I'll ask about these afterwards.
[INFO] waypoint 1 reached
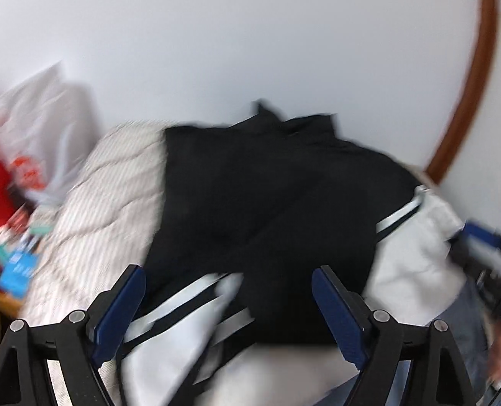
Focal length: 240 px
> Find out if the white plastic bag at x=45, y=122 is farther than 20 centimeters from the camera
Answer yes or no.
yes
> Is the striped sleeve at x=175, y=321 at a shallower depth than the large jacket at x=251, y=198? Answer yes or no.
yes
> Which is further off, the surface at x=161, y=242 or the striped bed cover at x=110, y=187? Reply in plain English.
The striped bed cover at x=110, y=187, by depth.
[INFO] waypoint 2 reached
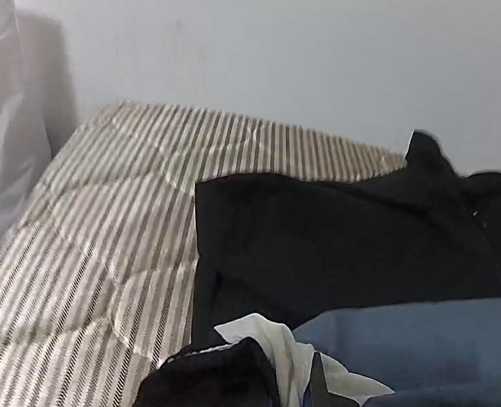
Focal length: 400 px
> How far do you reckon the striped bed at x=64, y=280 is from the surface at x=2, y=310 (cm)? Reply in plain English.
Roughly 4.6 centimeters in a straight line.
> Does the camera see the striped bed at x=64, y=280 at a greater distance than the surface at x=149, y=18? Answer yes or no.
no
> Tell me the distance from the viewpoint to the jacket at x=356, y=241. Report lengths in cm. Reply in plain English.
The jacket at x=356, y=241 sits about 28.4 centimeters away.
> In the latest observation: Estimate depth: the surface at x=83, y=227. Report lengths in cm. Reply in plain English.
Roughly 26.8 centimeters from the viewpoint.
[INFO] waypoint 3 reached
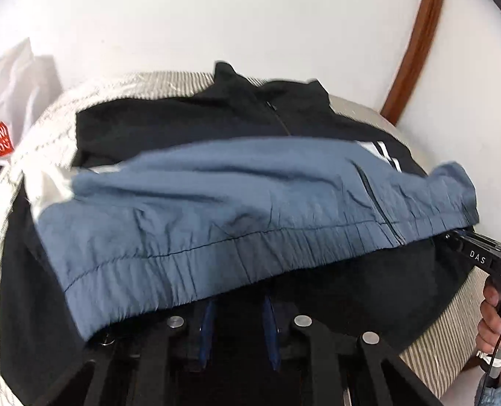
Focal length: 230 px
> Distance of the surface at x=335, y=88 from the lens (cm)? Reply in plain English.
57.8 centimeters.
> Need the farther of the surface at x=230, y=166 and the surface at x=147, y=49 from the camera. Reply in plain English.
The surface at x=147, y=49 lies farther out.
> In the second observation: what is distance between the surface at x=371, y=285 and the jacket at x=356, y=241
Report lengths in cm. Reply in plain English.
It comes to 3.9 centimeters.
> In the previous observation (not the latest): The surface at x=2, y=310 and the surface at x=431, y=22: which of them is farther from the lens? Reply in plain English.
The more distant is the surface at x=431, y=22.
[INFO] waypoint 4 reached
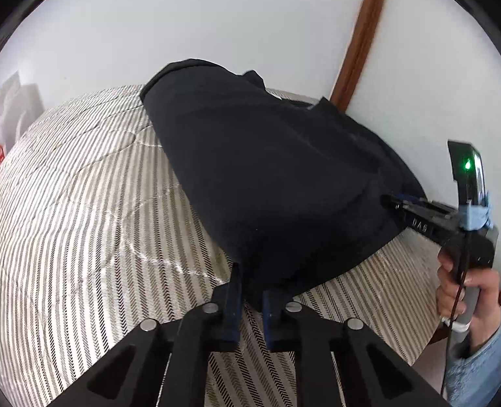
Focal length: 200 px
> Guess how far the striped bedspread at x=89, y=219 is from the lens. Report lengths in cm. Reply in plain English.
Depth: 12.2 centimeters.
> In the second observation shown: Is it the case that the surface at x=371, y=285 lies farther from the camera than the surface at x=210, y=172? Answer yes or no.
no
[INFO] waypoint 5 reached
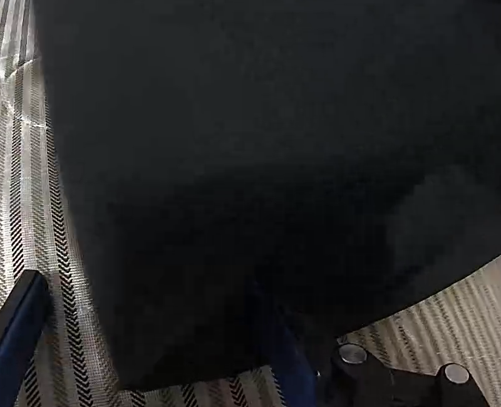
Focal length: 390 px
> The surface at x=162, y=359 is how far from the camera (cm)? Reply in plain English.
9.3 centimeters or so.
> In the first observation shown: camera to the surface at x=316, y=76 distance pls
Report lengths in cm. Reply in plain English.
Depth: 43.1 centimeters.
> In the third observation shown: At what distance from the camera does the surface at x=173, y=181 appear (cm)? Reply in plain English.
Roughly 12.9 centimeters from the viewpoint.
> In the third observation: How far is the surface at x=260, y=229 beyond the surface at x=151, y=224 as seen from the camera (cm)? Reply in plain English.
Estimated 2.2 centimeters.
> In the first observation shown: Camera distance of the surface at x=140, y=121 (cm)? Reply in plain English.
About 44.7 centimeters.
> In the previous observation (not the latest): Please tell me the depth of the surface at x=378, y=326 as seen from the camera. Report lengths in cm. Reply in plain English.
10.8 centimeters or so.
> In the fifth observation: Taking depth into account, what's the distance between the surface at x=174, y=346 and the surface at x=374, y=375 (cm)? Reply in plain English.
The distance is about 5.0 centimeters.
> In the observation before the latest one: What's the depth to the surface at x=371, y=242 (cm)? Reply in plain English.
Maybe 16.1 centimeters.
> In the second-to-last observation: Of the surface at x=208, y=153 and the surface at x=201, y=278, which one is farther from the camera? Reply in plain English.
The surface at x=208, y=153, it's more distant.
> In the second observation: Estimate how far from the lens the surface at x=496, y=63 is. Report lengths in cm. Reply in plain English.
Around 37.1 centimeters.
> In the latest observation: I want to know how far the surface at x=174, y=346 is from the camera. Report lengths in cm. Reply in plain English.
Estimated at 9.2 centimeters.
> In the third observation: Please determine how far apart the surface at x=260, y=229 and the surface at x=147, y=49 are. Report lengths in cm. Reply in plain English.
About 49.5 centimeters, straight-line.
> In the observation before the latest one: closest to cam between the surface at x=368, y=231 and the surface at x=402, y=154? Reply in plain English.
The surface at x=368, y=231 is nearer the lens.
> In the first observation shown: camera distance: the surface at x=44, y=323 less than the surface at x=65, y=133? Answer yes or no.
yes
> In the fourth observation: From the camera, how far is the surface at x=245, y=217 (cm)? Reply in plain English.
The surface at x=245, y=217 sits about 12.4 centimeters away.
